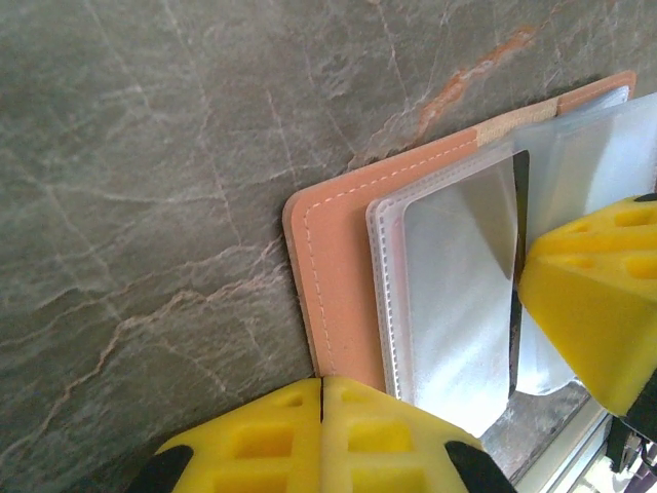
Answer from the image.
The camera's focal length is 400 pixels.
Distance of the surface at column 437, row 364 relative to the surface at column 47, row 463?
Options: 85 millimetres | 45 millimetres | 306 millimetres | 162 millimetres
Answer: 85 millimetres
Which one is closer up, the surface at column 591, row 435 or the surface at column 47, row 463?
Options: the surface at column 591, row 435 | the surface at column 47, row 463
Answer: the surface at column 47, row 463
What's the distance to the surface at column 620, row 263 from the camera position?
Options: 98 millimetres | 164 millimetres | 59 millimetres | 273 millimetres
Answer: 98 millimetres
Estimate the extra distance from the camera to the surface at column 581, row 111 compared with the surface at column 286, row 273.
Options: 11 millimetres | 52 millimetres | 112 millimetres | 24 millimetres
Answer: 52 millimetres
